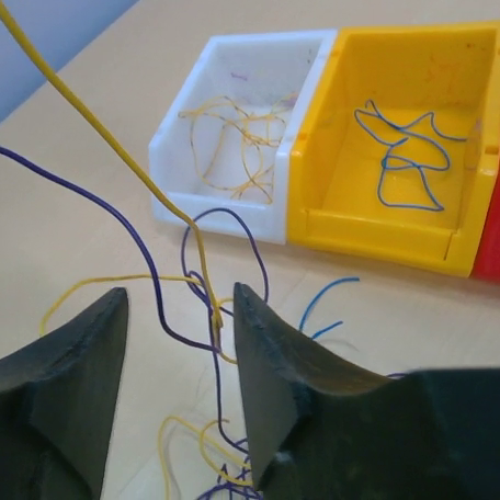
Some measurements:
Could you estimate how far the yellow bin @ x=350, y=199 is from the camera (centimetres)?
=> 34.8 cm
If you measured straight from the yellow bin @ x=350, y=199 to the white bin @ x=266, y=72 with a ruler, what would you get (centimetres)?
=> 14.9 cm
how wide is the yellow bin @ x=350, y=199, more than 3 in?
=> Yes
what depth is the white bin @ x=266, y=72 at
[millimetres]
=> 407 mm
